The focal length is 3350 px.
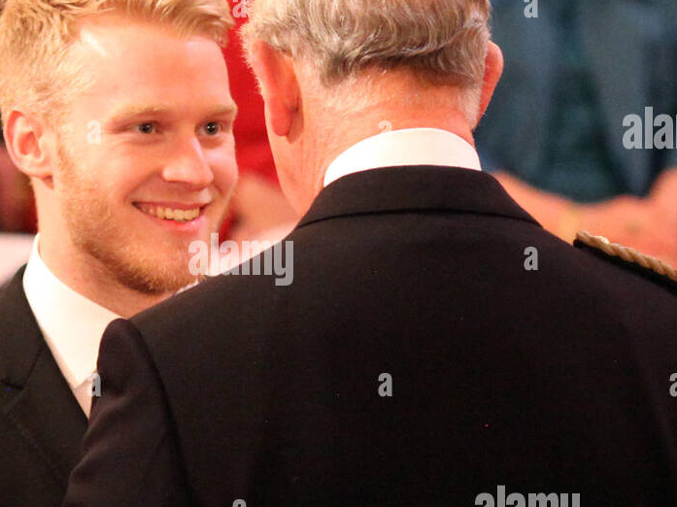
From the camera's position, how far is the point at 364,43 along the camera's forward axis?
2833 millimetres

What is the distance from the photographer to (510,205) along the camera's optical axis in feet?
9.80

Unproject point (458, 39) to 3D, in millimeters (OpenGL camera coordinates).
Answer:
(103, 183, -2865)

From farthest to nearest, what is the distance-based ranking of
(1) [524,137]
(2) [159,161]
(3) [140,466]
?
(1) [524,137] > (2) [159,161] > (3) [140,466]

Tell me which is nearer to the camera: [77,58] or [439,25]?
[439,25]

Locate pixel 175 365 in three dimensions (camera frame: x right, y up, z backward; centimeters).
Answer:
(-14, -9, -277)

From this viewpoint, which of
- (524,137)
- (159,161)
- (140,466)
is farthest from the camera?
(524,137)

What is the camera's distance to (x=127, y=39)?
11.2ft

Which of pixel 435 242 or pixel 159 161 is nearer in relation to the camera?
pixel 435 242

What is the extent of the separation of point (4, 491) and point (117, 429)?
474 millimetres

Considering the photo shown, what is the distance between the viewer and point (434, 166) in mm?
2919

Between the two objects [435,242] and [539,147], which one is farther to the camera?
[539,147]

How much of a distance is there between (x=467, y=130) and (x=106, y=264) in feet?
1.92

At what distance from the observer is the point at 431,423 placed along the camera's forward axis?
284cm

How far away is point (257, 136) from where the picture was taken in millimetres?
6706

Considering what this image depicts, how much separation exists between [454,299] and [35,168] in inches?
30.8

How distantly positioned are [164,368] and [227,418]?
0.07 meters

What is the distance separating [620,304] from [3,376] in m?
0.70

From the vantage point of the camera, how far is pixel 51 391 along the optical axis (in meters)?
3.33

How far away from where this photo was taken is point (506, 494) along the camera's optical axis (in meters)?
2.84

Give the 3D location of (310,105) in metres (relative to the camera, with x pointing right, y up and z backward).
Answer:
(-0.02, 0.13, -2.96)

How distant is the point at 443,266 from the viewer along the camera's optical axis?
290 cm

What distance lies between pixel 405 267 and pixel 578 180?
406 centimetres
